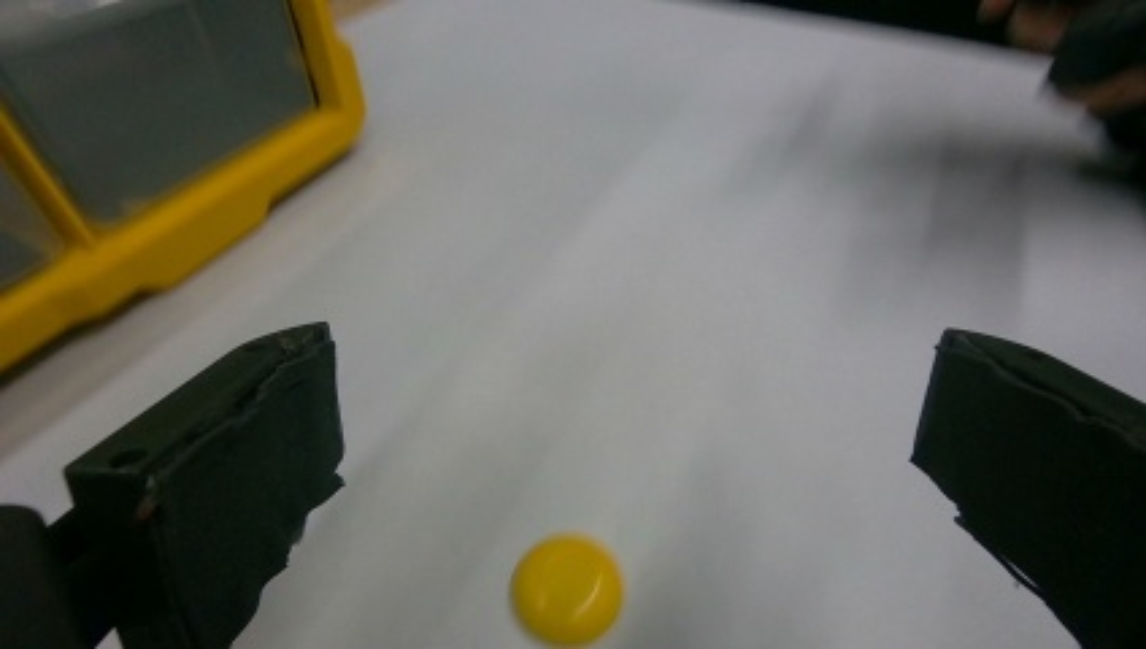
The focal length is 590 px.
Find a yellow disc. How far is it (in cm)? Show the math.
Pixel: (566, 588)
Edge pixels: (512, 590), (625, 590)
Size in pixels = 625 - 512 = 113 px
Real size: about 3.0 cm
Distance from the camera = focal length * real size / size in pixels = 590 * 3.0 / 113 = 15.7 cm
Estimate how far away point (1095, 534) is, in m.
0.065
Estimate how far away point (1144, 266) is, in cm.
25.1
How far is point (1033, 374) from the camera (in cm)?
7.2
